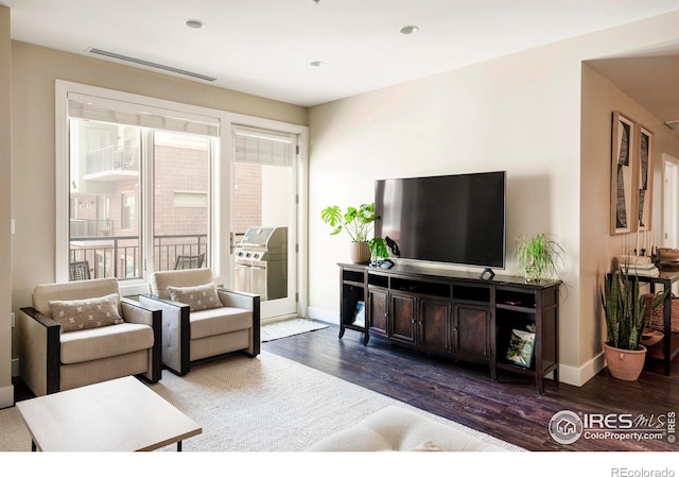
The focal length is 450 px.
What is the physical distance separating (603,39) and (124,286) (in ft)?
14.6

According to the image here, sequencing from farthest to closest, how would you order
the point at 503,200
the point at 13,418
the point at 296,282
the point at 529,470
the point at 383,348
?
the point at 296,282, the point at 383,348, the point at 503,200, the point at 13,418, the point at 529,470

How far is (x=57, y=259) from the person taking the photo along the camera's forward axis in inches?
148

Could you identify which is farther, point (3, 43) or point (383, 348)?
point (383, 348)

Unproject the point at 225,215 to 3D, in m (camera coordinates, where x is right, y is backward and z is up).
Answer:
(-1.24, -4.88, 0.25)

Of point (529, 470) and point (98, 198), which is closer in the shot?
point (529, 470)

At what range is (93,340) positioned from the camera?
313cm

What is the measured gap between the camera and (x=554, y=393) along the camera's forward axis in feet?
10.7

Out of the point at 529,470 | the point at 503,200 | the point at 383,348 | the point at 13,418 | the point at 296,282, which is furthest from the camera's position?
the point at 296,282

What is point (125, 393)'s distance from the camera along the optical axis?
2229 millimetres

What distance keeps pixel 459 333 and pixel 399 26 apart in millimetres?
2418

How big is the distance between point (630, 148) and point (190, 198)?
4.33 metres

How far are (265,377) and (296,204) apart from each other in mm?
2598

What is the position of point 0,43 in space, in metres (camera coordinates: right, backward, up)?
(-2.24, -2.96, 1.29)

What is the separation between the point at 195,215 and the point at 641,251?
15.6 ft

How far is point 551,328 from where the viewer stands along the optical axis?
11.2ft

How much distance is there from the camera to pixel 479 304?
357cm

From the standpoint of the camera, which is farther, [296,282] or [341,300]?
[296,282]

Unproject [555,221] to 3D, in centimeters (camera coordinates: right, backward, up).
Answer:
(170, -353, 13)

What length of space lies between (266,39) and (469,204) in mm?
2113

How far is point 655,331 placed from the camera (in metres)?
4.27

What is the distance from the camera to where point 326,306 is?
5457 millimetres

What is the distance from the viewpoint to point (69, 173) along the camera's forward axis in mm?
3869
